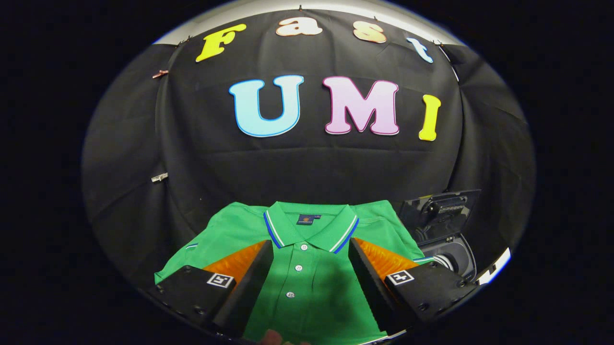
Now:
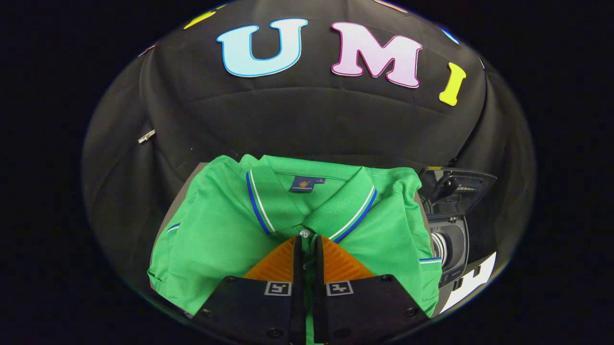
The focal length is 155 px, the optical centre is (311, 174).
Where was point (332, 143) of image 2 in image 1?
[330, 195]
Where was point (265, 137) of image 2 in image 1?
[272, 192]
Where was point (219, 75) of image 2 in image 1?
[232, 130]
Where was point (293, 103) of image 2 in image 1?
[295, 162]
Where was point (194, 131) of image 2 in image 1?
[206, 181]
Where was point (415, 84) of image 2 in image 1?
[396, 130]
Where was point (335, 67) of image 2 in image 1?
[328, 126]
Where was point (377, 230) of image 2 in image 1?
hidden
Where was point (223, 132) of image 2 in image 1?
[233, 185]
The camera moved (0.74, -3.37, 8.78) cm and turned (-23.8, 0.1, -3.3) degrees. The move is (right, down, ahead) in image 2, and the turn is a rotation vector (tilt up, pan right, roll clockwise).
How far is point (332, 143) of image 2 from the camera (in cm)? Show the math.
Match in image 1: (330, 195)
Lens distortion: too large to triangulate
Estimated depth ≈ 71.4 cm
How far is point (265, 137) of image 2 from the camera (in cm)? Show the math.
Match in image 1: (272, 192)
Lens distortion: too large to triangulate
Estimated depth ≈ 67.0 cm
